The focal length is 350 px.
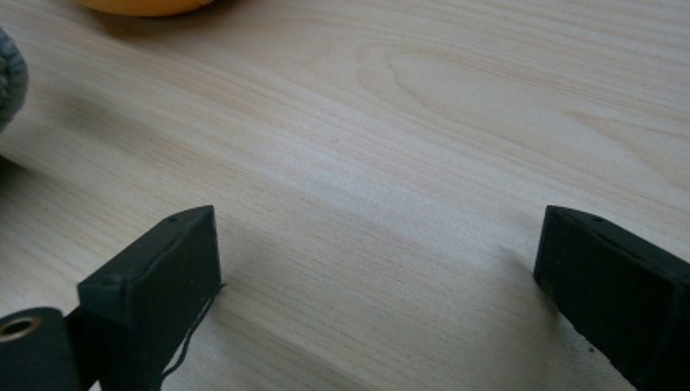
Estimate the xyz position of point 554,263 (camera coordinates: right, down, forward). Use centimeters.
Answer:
(4.9, 1.6, 8.2)

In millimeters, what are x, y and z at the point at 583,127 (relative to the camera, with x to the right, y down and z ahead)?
(85, -24, 125)

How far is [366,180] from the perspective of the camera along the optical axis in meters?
0.12

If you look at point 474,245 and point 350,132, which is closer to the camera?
point 474,245

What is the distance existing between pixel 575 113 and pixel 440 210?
67mm

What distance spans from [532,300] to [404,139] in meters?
0.06

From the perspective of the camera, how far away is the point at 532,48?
14.5 cm

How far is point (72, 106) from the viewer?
13.6 cm

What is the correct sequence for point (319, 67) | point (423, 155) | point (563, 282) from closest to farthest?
point (563, 282) < point (423, 155) < point (319, 67)

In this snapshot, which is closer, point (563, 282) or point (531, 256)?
point (563, 282)

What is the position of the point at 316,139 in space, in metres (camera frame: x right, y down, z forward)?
(-0.010, -0.020, 0.125)

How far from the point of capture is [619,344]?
6.7cm

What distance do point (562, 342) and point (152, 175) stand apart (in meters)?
0.13

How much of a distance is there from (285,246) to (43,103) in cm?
11.7

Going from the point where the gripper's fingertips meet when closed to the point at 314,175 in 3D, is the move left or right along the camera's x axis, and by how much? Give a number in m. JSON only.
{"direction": "left", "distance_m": 0.019}

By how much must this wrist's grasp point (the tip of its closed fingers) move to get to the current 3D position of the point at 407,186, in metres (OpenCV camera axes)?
(0.012, -0.011, 0.003)

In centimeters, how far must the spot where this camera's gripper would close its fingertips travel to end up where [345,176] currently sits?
1.8

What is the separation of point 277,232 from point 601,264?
0.08 metres

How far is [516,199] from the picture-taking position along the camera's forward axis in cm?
11.2

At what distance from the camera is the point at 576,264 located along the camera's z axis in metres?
0.07

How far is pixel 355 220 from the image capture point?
11.0cm

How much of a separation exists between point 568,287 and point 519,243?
0.03m

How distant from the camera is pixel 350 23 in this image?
0.507 ft

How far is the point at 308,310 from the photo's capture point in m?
0.10

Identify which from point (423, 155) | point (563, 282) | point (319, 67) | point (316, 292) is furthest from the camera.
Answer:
point (319, 67)

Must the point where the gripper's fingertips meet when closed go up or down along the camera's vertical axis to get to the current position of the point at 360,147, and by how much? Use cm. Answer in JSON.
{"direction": "up", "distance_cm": 2.5}

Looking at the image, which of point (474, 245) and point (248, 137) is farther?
point (248, 137)
